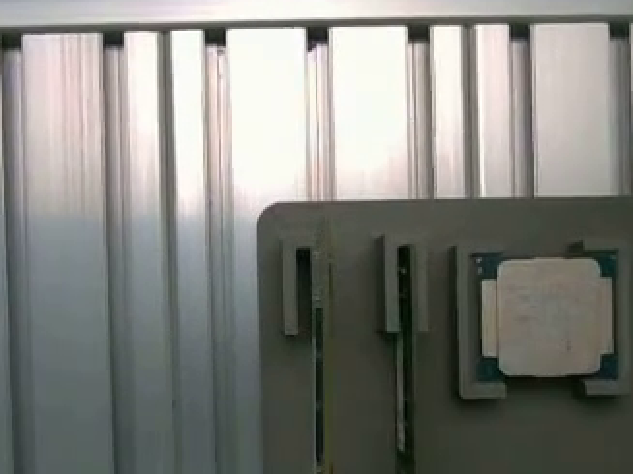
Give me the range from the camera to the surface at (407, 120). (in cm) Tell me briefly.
Maybe 30.6 centimeters.
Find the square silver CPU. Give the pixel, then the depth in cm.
(541, 318), 27.8 centimeters
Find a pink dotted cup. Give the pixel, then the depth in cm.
I can't tell, because I don't see any pink dotted cup.
